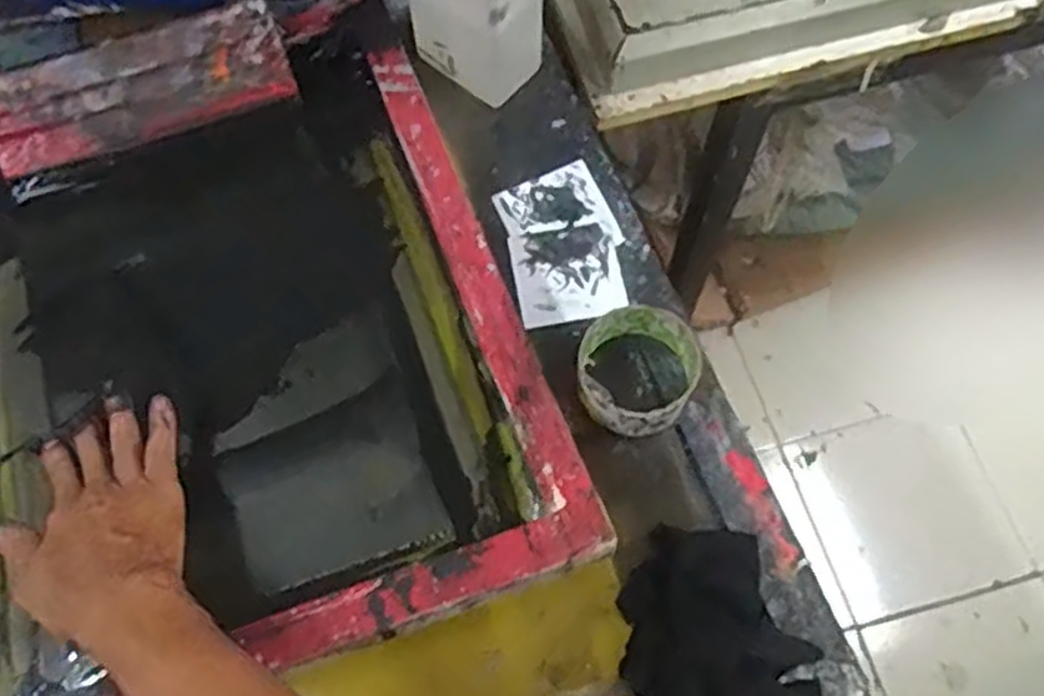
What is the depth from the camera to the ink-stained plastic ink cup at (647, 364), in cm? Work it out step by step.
Edges: (638, 305), (638, 439)
Real size parallel to the image plane ≈ 9.5 cm
Size in pixels = 439 - 305 = 134 px
Focal length ≈ 850 px
Depth = focal length · real size / size in pixels = 850 · 9.5 / 134 = 60.3 cm
